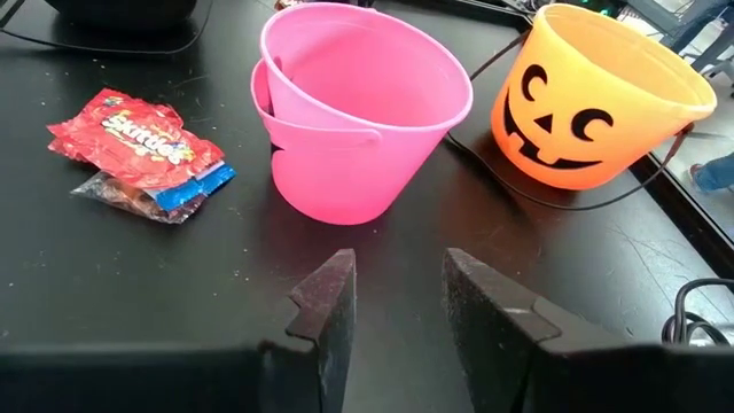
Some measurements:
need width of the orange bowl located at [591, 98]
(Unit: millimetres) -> My estimate is 152 millimetres.
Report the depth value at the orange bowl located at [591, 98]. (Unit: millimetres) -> Somewhere near 311 millimetres.
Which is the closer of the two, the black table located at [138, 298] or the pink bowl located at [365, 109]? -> the black table
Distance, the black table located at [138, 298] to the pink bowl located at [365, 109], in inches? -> Somewhere around 9.0 inches.
